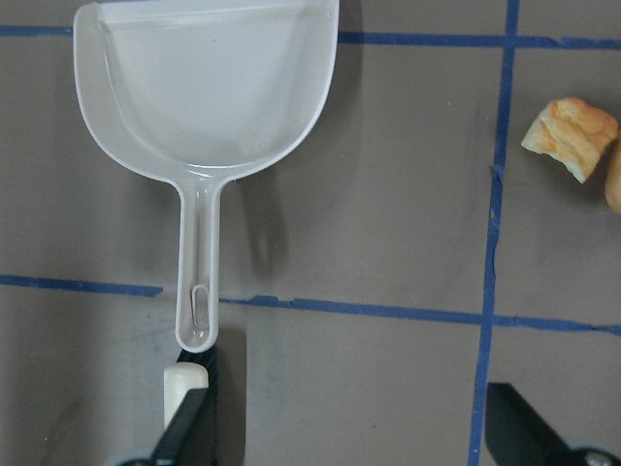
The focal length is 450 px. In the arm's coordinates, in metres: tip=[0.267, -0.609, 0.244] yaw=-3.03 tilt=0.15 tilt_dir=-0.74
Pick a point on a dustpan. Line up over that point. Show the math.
Dustpan: pixel (199, 91)
Spot straight below the gripper: (354, 295)
Offset right in the picture: about -0.138 m
Offset up in the picture: about 0.191 m
Picture right, in the arm's axes = (cos(yaw), sin(yaw)) = (cos(-3.03), sin(-3.03)) = (-0.994, -0.111)
Picture up, in the arm's axes = (-sin(yaw), cos(yaw)) = (0.111, -0.994)
Move = offset right * picture right + offset up * picture up = -0.138 * (-0.994, -0.111) + 0.191 * (0.111, -0.994) = (0.158, -0.175) m
Target = tip + move = (0.267, -0.609) + (0.158, -0.175) = (0.425, -0.784) m
Length of the move = sqrt(0.158^2 + (-0.175)^2) = 0.236 m
Lined up already (within 0.02 m)? 0.236 >= 0.02, so no
